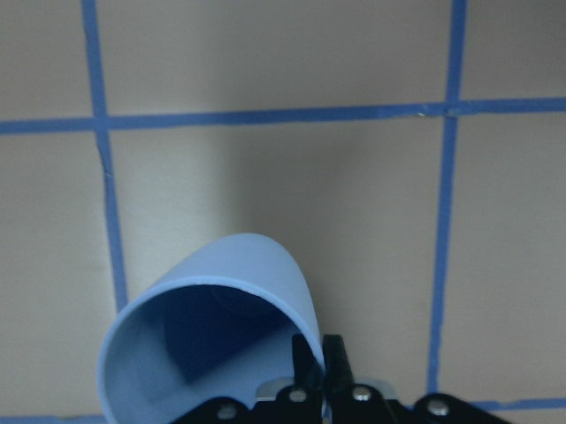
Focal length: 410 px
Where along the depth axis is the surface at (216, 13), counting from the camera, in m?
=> approximately 0.272 m
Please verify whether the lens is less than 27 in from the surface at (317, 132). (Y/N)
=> Y
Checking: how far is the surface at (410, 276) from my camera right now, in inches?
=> approximately 12.1 in
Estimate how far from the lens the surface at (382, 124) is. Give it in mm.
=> approximately 286 mm
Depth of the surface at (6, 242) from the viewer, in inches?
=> approximately 12.0 in
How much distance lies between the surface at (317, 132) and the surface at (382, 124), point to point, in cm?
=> approximately 4.5 cm
